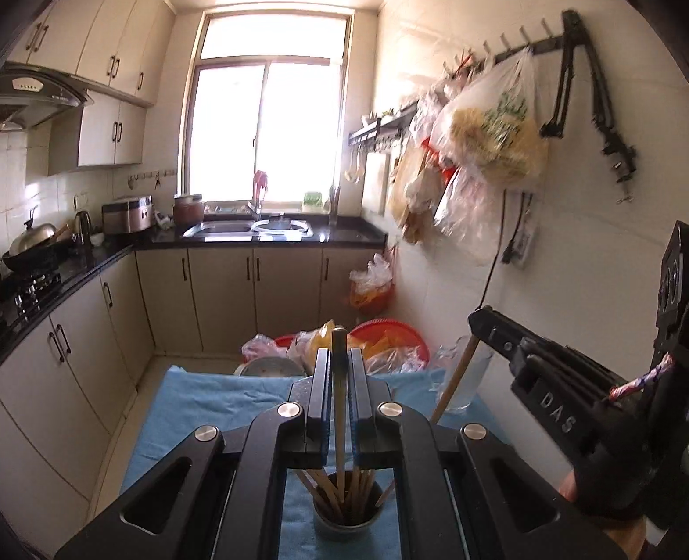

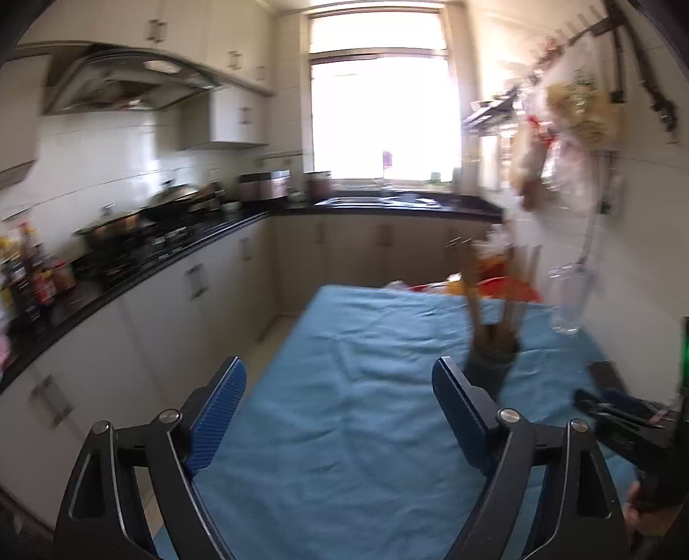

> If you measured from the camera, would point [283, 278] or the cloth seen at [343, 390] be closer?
cloth seen at [343, 390]
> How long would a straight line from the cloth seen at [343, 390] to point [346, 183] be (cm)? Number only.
197.2
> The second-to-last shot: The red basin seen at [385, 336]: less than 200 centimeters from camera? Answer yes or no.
Yes.
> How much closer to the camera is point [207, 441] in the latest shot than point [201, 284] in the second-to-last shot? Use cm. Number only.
128.1
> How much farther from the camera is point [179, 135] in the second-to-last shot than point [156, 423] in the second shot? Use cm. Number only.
139.0
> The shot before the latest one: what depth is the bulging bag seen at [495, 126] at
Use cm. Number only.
39.6
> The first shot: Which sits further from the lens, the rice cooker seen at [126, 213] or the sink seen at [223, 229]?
sink
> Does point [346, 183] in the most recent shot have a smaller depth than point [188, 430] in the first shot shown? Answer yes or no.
No.
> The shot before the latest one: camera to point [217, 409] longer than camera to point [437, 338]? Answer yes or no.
No.
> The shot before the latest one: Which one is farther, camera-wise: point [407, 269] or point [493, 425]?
point [407, 269]
